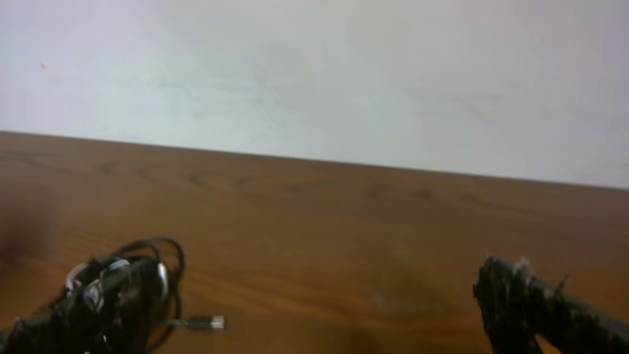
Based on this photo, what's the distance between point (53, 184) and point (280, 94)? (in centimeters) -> It comes to 45.1 cm.
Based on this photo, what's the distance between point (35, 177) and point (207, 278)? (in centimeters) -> It comes to 46.2 cm.
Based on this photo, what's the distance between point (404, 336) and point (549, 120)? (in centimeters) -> It comes to 43.6 cm.
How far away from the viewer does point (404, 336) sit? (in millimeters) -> It's 335 mm away.
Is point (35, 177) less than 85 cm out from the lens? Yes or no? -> yes
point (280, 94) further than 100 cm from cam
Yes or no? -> no
